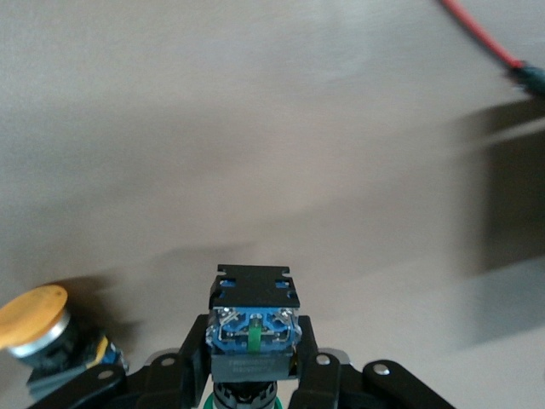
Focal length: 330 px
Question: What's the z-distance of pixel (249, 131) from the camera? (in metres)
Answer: Roughly 0.168 m.

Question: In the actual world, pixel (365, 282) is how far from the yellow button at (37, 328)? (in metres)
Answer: Close to 0.187 m.

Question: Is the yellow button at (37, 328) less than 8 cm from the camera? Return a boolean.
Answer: false

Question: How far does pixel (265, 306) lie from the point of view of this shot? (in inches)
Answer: Maybe 4.9 in.

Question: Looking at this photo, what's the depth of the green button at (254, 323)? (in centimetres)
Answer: 12.4 cm, roughly.

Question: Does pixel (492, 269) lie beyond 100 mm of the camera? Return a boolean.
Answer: true

